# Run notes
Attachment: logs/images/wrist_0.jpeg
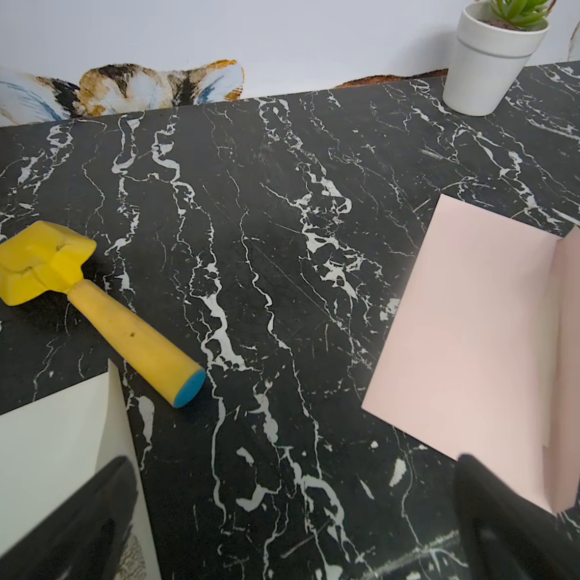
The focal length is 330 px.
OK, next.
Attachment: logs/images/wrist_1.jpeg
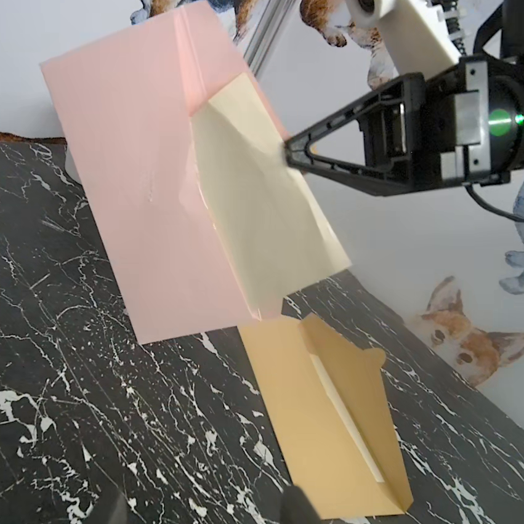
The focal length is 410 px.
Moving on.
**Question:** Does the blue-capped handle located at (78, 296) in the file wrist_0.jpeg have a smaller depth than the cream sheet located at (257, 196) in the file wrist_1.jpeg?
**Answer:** Yes.

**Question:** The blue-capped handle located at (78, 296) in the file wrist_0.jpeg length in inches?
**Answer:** 4.1 inches.

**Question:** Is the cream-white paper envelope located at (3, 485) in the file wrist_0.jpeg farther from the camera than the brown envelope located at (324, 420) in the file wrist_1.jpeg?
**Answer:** No.

